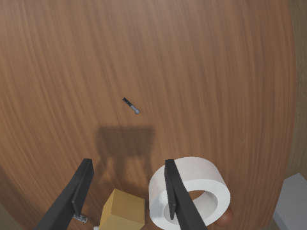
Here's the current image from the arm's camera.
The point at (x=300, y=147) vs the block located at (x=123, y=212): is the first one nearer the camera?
no
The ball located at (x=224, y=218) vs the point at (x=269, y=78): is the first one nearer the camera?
no
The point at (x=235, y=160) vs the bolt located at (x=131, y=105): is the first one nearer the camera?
no
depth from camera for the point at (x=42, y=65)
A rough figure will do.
19 cm
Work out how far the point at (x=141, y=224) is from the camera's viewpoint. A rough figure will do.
23 cm
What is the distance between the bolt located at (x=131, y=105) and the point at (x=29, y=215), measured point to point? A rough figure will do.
34 cm
